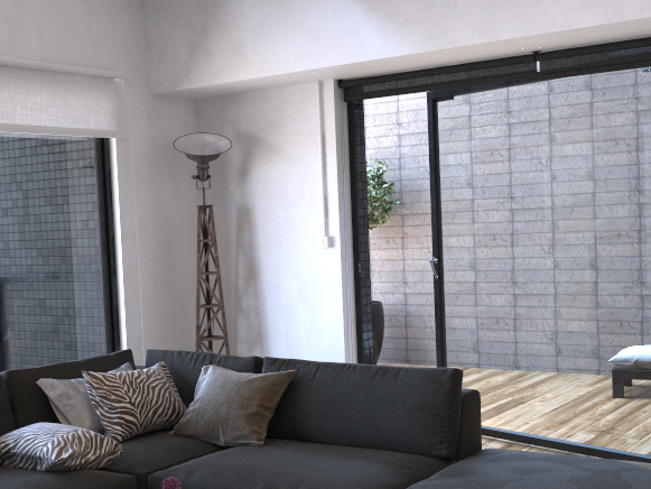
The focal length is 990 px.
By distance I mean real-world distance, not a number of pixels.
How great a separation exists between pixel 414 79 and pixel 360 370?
5.93 feet

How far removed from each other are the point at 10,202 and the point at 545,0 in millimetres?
2705

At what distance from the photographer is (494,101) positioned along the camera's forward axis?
5.72m

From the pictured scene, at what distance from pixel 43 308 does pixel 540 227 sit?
2706mm

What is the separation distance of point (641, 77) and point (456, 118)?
122 centimetres

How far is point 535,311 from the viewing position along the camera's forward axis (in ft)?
18.3

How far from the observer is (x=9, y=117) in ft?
15.7

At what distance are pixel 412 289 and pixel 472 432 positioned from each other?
192 inches

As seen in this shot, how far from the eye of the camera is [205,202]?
5.97 metres

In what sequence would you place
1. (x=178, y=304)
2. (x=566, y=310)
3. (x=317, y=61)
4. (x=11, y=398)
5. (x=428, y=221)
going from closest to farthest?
(x=11, y=398) → (x=317, y=61) → (x=566, y=310) → (x=178, y=304) → (x=428, y=221)

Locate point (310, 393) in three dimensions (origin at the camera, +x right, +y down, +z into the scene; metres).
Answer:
(-0.06, 0.63, 4.21)

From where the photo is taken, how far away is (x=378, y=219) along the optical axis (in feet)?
28.9

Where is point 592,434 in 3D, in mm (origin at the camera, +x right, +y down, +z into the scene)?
(1405, 1006, 5320)

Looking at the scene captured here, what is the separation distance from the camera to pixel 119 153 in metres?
5.44

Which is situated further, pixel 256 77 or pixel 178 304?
pixel 178 304

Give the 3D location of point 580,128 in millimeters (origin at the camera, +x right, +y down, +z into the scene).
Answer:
(1326, -602, 5291)

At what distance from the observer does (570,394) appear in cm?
541

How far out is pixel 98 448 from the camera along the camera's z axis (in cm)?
387

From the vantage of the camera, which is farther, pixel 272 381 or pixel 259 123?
pixel 259 123

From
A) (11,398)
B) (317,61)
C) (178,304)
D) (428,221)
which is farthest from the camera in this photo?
(428,221)

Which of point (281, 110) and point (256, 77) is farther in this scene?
point (281, 110)

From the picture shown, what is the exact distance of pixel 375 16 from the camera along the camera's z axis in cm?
482

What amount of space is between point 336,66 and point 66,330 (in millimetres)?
1967
